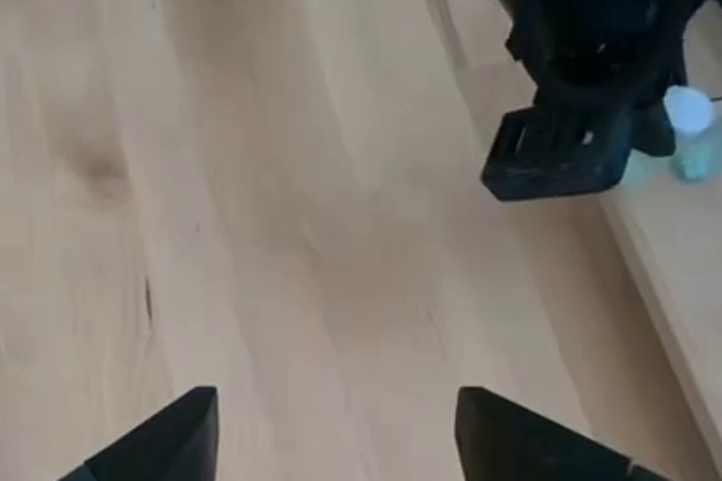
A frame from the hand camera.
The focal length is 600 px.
From the camera's view, the white cap at (685, 100) is located, with respect to the hand, on the right.
Gripper direction (vertical, image) to get closer to the white cap at (685, 100): up.
